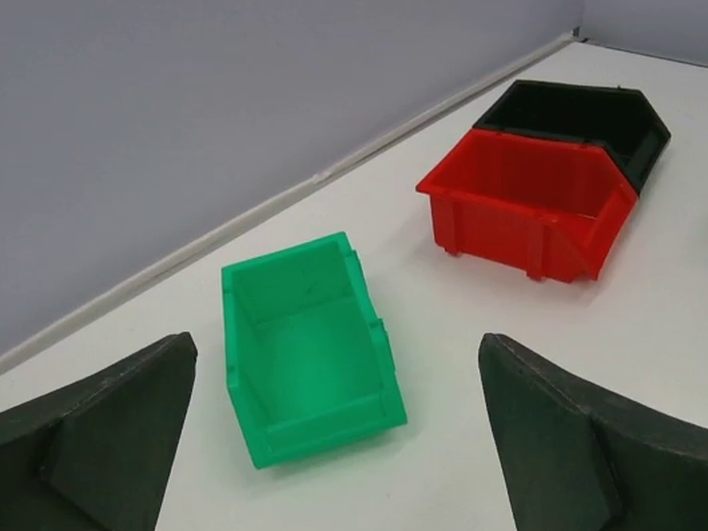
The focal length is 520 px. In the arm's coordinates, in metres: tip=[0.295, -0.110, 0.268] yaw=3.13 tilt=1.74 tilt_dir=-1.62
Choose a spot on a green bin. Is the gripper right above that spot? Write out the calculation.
Green bin: pixel (306, 345)
Where the gripper would land: below the picture
Error right in the picture ≈ -0.095 m
Error up in the picture ≈ 0.229 m
Picture right, in the arm's axes = (cos(yaw), sin(yaw)) = (cos(3.13), sin(3.13)) = (-1.000, 0.012)
Picture up, in the arm's axes = (-sin(yaw), cos(yaw)) = (-0.012, -1.000)
Move = error right * picture right + error up * picture up = -0.095 * (-1.000, 0.012) + 0.229 * (-0.012, -1.000) = (0.092, -0.230) m
Target = tip + move = (0.295, -0.110) + (0.092, -0.230) = (0.387, -0.340) m
Distance to move = sqrt(0.092^2 + (-0.230)^2) = 0.248 m
Lined up (within 0.02 m)? 0.248 >= 0.02, so no
